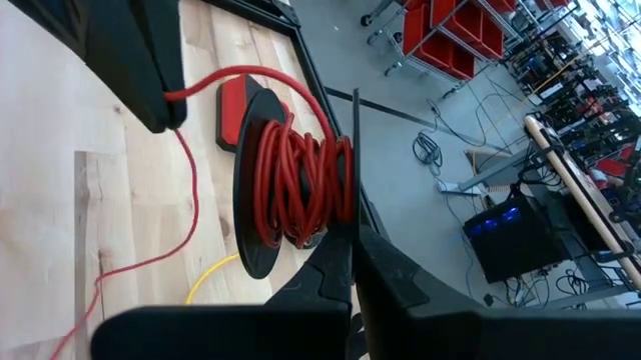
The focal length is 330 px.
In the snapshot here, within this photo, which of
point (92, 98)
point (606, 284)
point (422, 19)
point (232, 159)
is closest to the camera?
point (92, 98)

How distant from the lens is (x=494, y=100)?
4.851 meters

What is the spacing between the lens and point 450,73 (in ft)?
10.924

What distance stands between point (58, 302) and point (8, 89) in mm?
206

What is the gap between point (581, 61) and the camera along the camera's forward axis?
13.563 ft

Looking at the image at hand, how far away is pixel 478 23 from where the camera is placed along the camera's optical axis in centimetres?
295.9

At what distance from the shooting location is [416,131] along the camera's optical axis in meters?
2.819

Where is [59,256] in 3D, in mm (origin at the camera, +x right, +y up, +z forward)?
(-212, -61, 259)

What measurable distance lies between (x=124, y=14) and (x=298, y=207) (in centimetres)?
8.0

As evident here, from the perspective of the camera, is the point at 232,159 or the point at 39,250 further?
the point at 232,159

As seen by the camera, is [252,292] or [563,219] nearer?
[252,292]

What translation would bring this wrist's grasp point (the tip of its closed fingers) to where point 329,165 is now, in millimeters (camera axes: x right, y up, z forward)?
(-8, 24, -1)

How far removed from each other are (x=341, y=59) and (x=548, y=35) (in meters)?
3.536

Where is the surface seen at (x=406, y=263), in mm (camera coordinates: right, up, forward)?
(20, -19, 76)

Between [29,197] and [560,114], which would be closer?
[29,197]

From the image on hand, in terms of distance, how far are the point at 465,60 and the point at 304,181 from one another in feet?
12.505

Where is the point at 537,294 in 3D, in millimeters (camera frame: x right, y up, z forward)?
(1543, -812, 2302)

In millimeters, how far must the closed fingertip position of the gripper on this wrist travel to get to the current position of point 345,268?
37

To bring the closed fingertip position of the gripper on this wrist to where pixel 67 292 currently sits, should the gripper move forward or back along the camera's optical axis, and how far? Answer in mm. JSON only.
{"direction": "forward", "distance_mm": 142}

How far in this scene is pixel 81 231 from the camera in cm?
27.7

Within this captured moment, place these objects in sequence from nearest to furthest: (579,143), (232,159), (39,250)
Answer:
(39,250) → (232,159) → (579,143)

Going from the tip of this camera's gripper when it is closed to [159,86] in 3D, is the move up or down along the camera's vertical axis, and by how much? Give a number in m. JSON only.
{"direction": "up", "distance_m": 0.049}

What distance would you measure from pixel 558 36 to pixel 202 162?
18.033 feet

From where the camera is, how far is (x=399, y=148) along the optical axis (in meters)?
2.463

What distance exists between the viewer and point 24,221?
25.7cm

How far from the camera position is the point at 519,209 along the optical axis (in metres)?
2.194

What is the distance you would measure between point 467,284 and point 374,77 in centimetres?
182.9
